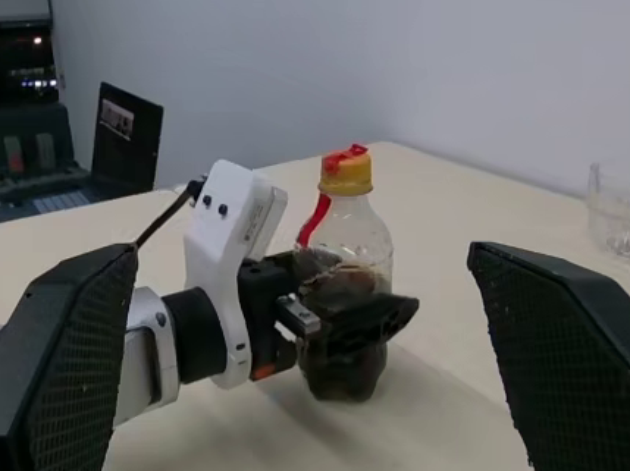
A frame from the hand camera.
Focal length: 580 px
- the yellow cap - width: 28 mm.
- the bottle distance from viewpoint: 334 mm.
